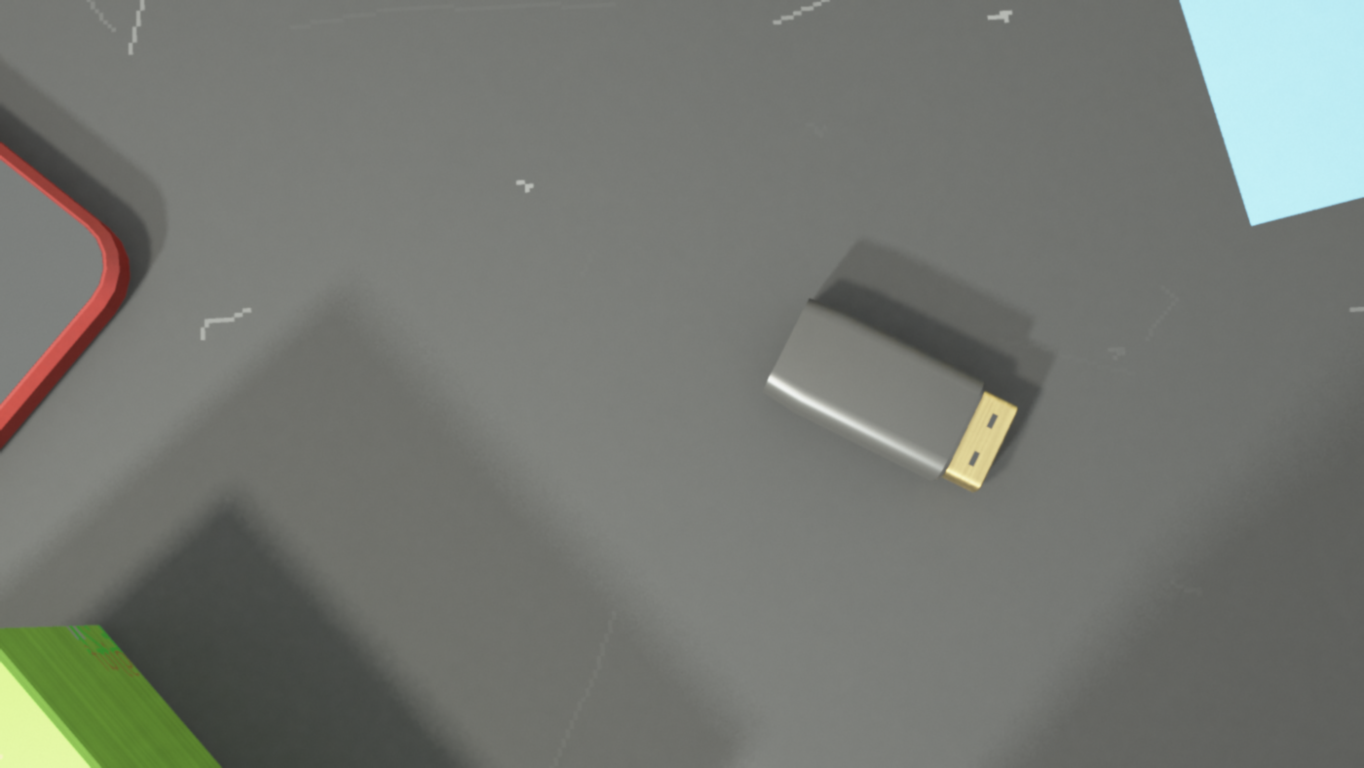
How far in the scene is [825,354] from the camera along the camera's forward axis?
247 millimetres

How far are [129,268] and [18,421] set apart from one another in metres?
0.030

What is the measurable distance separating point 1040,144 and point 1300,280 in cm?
4.8

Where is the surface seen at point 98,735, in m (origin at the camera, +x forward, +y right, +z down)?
(0.215, -0.079, 0.047)

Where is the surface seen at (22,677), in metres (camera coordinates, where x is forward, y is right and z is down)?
(0.208, -0.086, 0.038)

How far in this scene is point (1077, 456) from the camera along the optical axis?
0.255 meters

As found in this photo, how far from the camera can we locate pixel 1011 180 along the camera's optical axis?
0.859 feet

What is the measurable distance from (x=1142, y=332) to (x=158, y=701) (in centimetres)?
16.7

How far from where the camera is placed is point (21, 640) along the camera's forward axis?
217 mm

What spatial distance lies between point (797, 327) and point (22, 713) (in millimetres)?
123

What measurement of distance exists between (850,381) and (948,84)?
0.056 m

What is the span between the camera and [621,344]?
0.846ft

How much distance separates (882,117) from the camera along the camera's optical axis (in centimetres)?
26.3

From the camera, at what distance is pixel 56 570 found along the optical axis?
0.253m

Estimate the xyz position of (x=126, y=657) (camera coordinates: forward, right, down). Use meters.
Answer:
(0.250, -0.087, 0.043)

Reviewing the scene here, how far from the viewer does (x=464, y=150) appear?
262 mm

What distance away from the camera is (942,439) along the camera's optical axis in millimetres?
245

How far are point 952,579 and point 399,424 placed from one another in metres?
0.092
